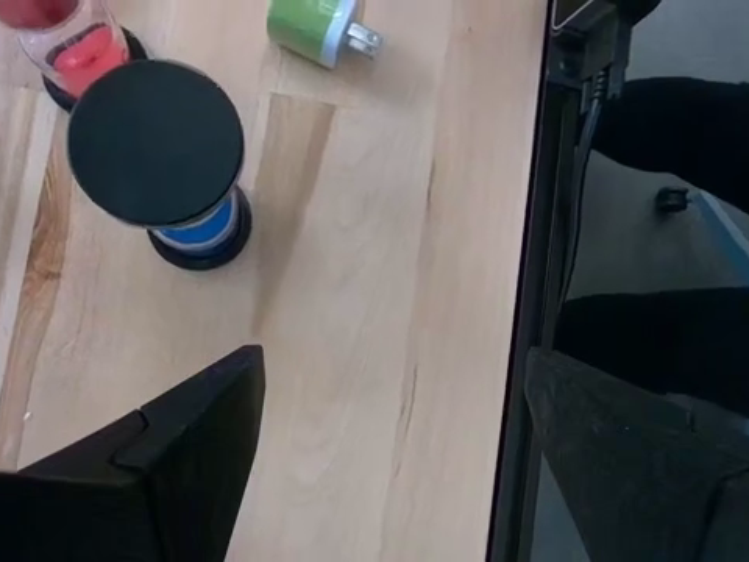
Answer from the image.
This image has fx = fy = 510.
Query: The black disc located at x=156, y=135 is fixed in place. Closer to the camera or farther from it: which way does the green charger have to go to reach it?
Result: closer
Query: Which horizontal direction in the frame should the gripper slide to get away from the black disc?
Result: right
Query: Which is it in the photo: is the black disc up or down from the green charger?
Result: down
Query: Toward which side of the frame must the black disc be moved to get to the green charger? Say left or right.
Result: right
